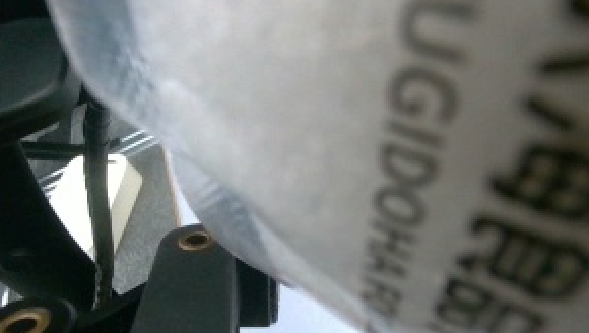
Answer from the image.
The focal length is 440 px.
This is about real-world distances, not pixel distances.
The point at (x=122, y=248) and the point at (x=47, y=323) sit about 45.1 inches from each other.
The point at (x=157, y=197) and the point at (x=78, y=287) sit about 32.5 inches from each other.
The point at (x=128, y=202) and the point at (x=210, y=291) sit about 45.6 inches from each other.
